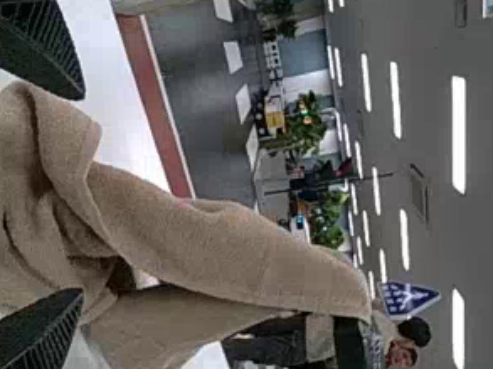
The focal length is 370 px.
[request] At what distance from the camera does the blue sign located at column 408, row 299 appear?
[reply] 3278 mm.
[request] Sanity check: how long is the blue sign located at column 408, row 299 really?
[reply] 475 mm.
